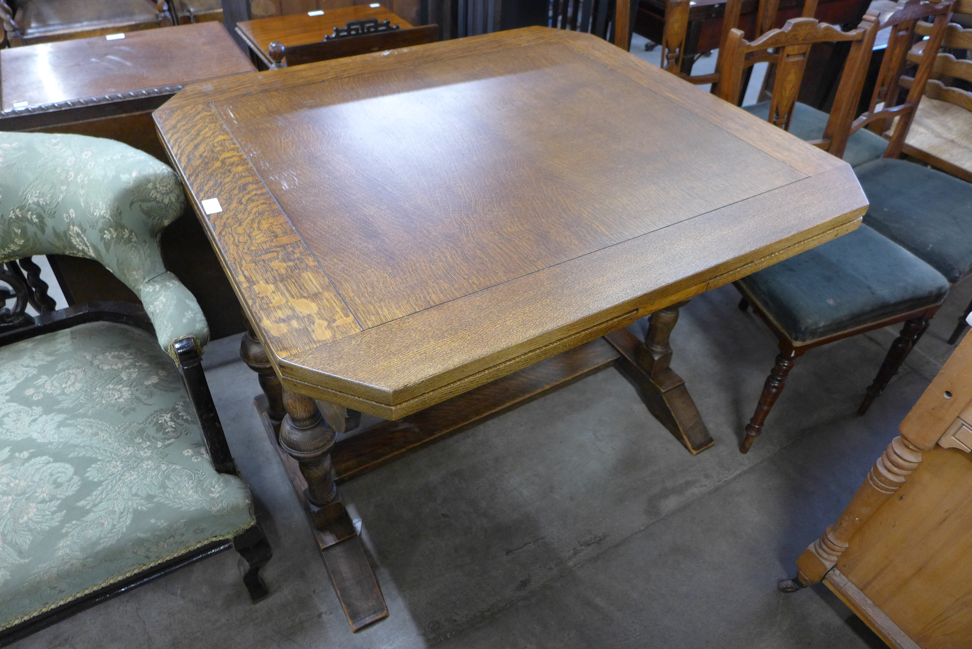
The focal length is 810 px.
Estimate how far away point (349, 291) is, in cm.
110.6
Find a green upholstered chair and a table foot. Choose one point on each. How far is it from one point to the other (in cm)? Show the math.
Green upholstered chair: at (845, 261), depth ≈ 167.9 cm
Table foot: at (333, 540), depth ≈ 155.3 cm
Difference across the image ≈ 117.4 cm
Depth difference = 167.9 - 155.3 = 12.6 cm
Total distance = √(difference across the image² + depth difference²) = √(117.4² + 12.6²) = 118.1 cm
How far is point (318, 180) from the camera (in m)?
1.293
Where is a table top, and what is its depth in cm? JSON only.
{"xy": [484, 207], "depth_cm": 126.0}
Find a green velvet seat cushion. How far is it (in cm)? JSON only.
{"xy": [844, 286], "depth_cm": 162.6}
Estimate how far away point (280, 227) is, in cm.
119.8
